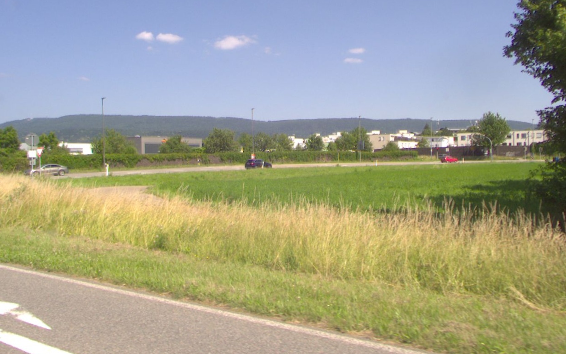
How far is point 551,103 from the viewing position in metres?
10.6

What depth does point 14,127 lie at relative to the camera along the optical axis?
259ft

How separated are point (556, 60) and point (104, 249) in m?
10.6

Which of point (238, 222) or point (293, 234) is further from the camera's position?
point (238, 222)

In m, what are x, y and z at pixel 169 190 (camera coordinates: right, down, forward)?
(-6.46, 0.71, 25.56)

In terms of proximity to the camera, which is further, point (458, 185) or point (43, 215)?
point (458, 185)

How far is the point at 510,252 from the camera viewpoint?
6665 millimetres

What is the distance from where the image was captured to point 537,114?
1103 centimetres

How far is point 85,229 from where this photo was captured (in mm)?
9868

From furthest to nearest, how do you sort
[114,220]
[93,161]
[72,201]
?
[93,161] → [72,201] → [114,220]

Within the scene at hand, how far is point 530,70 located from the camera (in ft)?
37.5

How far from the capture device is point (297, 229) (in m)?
7.67

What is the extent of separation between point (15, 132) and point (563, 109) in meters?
86.7

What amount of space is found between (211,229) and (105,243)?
209 cm

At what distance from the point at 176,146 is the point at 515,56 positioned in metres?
72.5

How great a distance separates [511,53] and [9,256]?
11693 millimetres

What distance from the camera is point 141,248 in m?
8.53

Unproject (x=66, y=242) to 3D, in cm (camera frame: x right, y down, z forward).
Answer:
(-410, 119, 849)

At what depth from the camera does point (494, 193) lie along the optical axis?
28.7 meters

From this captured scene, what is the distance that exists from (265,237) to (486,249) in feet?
12.0

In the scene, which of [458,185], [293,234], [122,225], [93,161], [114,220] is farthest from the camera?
[93,161]

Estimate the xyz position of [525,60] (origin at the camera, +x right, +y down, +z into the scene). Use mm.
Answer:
(5714, -2646, 10645)
